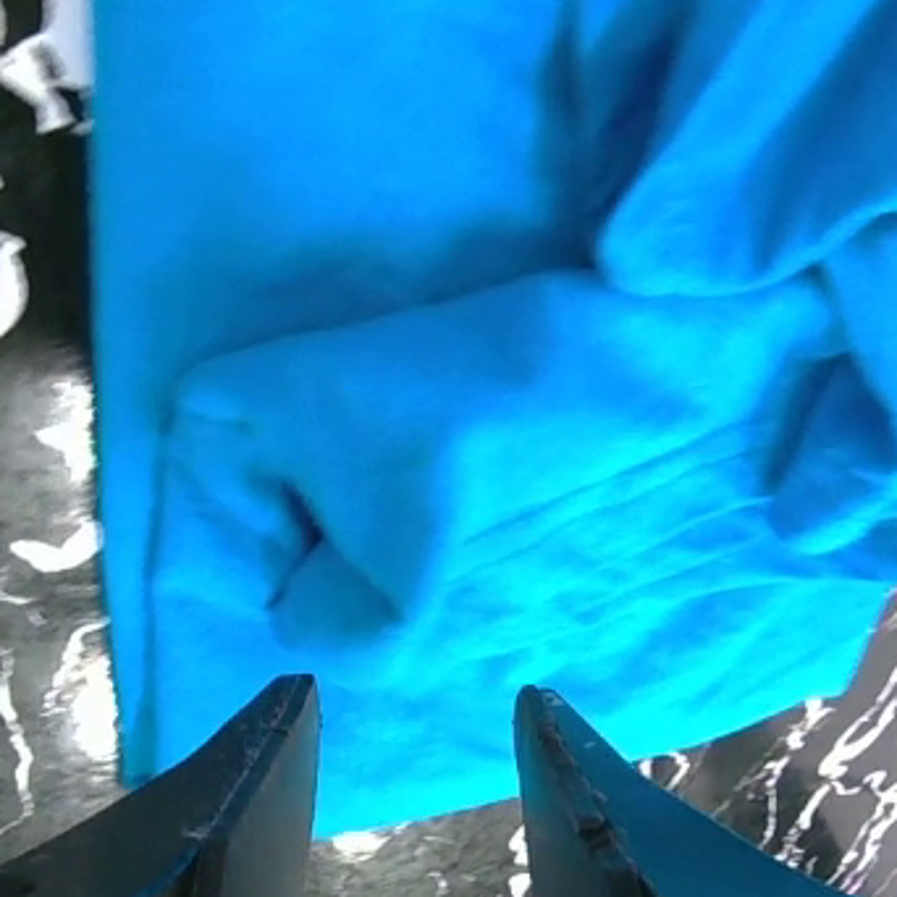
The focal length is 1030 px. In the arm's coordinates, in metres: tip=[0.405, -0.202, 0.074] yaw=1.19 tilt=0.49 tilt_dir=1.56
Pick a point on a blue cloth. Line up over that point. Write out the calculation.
Blue cloth: pixel (599, 302)
Going straight down, the gripper lands at: (353, 600)
Gap right in the image ≈ 0.050 m
Gap up in the image ≈ 0.037 m
Image right, in the arm's axes = (cos(yaw), sin(yaw)) = (cos(1.19), sin(1.19)) = (0.372, 0.928)
Image up, in the arm's axes = (-sin(yaw), cos(yaw)) = (-0.928, 0.372)
Move = gap right × image right + gap up × image up = 0.050 × (0.372, 0.928) + 0.037 × (-0.928, 0.372) = (-0.016, 0.060) m
New position = tip + move = (0.405, -0.202) + (-0.016, 0.060) = (0.389, -0.142) m
Distance to move = √((-0.016)² + 0.060²) = 0.062 m
Lined up before the move (within 0.02 m)? 0.062 ≥ 0.02, so no
